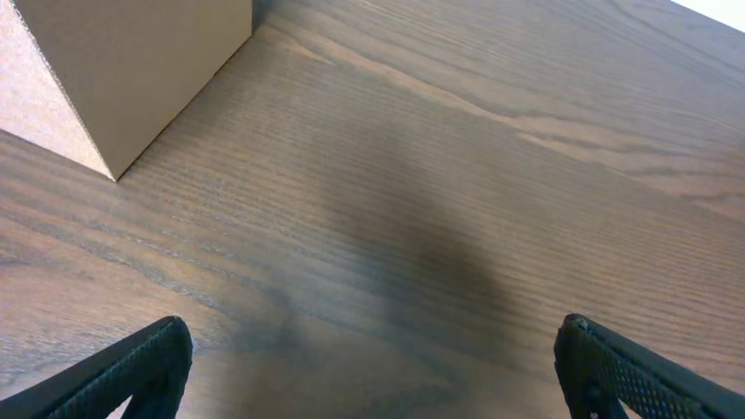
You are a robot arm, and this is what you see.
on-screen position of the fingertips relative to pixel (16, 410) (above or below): above
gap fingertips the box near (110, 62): 151 mm
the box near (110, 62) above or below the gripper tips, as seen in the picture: above
